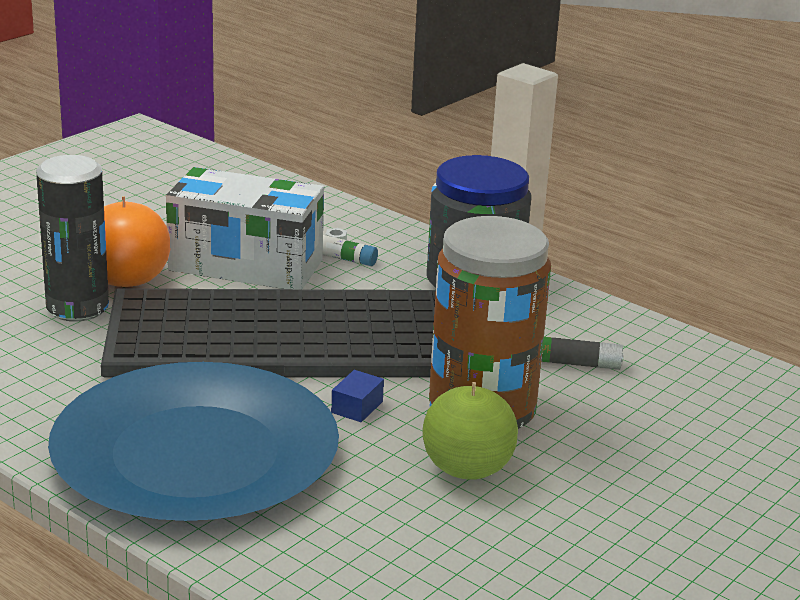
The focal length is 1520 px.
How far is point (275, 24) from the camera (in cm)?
444.2
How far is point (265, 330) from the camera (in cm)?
125.3
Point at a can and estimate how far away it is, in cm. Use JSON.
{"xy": [73, 237], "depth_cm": 124.5}
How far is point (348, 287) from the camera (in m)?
1.364
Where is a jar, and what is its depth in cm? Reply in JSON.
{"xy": [491, 310], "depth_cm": 110.1}
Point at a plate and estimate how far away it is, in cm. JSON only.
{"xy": [193, 441], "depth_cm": 112.6}
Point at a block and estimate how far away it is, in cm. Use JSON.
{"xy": [357, 396], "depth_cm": 116.1}
